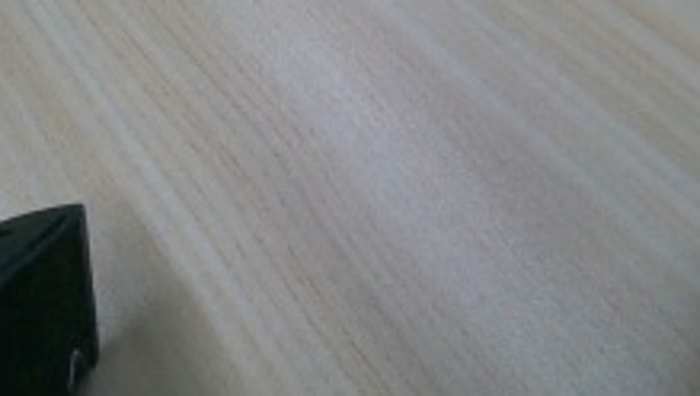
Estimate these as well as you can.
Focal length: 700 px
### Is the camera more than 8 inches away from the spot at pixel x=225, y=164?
No.

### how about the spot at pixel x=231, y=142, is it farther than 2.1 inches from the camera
Yes.

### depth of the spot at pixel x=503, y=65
The depth is 4.6 inches.

